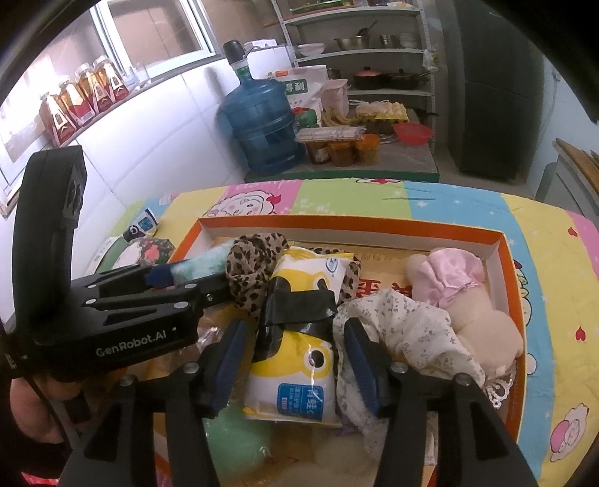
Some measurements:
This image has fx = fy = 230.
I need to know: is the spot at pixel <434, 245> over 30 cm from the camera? No
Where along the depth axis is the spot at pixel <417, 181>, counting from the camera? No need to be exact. The depth is 71 cm.
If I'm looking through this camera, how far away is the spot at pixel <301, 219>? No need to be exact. The depth is 19 cm.
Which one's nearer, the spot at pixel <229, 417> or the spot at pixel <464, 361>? The spot at pixel <464, 361>.
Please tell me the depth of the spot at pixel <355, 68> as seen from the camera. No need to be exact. Looks like 131 cm.
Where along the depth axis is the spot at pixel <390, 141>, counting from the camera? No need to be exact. It's 85 cm away.
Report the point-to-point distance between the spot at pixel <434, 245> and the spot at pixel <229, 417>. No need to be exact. Approximately 19 cm.
